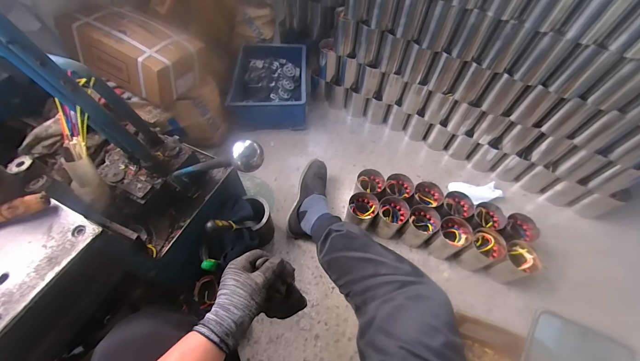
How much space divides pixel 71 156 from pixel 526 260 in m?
1.090

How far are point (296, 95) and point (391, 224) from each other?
2.137ft

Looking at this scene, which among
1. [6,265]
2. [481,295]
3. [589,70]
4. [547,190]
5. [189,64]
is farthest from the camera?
[547,190]

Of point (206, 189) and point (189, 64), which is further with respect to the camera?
point (189, 64)

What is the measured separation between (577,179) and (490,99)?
1.285 ft

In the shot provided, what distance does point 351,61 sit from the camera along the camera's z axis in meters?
0.989

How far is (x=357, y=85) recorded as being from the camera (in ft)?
3.470

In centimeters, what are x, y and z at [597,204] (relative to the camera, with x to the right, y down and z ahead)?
(88.9, 7.6, 86.9)

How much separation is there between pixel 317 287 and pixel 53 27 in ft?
3.585

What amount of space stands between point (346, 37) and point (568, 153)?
796 millimetres

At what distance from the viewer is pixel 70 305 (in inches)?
16.83

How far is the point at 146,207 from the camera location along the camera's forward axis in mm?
619

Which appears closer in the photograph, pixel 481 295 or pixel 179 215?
pixel 179 215

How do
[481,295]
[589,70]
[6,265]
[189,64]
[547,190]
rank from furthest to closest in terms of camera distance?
[547,190] > [189,64] > [481,295] > [589,70] > [6,265]

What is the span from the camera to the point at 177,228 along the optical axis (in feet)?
2.064

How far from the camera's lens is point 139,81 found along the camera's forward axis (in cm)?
81.6

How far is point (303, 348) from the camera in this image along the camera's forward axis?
2.398ft

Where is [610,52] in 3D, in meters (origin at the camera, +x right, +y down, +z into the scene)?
(0.652, -0.287, 0.607)

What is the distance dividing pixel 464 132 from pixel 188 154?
35.10 inches

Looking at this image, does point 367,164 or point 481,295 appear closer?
point 481,295

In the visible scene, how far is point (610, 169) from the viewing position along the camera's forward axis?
2.609 feet

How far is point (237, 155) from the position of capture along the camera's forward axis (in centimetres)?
22.9

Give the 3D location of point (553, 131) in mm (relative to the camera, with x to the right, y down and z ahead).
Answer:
(702, -148, 813)
